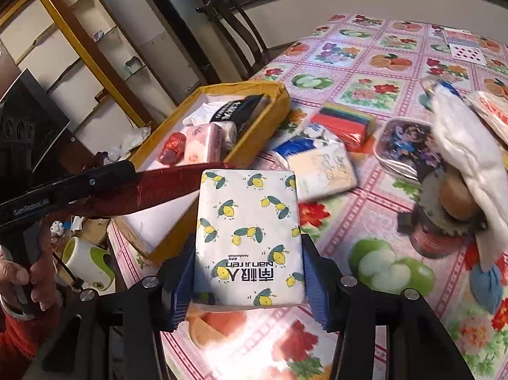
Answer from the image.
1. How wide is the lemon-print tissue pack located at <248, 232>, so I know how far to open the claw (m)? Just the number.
0.051
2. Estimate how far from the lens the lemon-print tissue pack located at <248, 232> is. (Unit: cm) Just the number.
10.6
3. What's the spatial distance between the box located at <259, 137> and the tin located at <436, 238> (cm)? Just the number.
24.4
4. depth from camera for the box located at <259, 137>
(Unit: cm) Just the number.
30.2
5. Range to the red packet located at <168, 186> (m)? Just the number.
0.193
